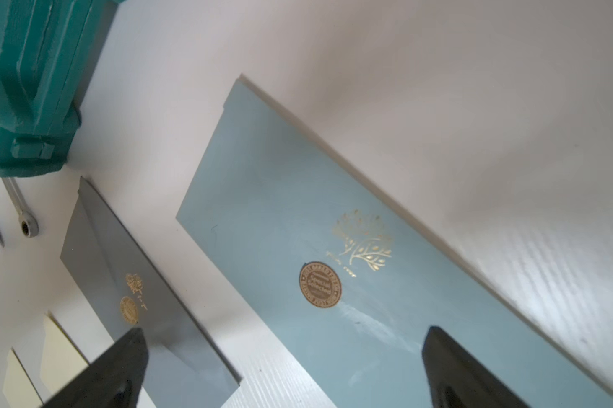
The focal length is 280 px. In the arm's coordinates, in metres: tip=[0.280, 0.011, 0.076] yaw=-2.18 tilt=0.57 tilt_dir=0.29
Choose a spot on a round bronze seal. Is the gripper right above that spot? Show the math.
Round bronze seal: pixel (320, 285)
Where the gripper would land: (340, 267)
Gap right in the image ≈ -0.012 m
Gap up in the image ≈ -0.013 m
Image right, in the arm's axes = (cos(yaw), sin(yaw)) = (cos(-2.18), sin(-2.18)) = (-0.572, -0.820)
Image up, in the arm's axes = (-sin(yaw), cos(yaw)) = (0.820, -0.572)
Move = gap right · image right + gap up · image up = -0.012 · (-0.572, -0.820) + (-0.013) · (0.820, -0.572) = (-0.004, 0.017) m
Target = tip + move = (0.280, 0.011) + (-0.004, 0.017) = (0.276, 0.028) m
Length of the move = √((-0.004)² + 0.017²) = 0.017 m
Lined up (within 0.02 m)? 0.017 < 0.02, so yes
